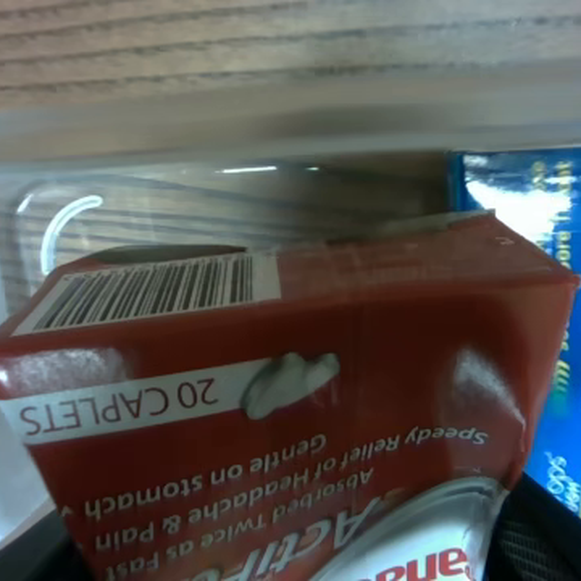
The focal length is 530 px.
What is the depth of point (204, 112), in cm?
14.1
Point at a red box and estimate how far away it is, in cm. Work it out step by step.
Pixel: (244, 394)
Edge pixels: (25, 437), (550, 380)
Span in the image = sqrt((550 - 25)^2 + (437 - 380)^2) = 528 px
Physical span: about 6.3 cm
Depth = focal length * physical span / span in the image = 530 * 6.3 / 528 = 6.3 cm
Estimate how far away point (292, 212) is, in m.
0.146
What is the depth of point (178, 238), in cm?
15.3
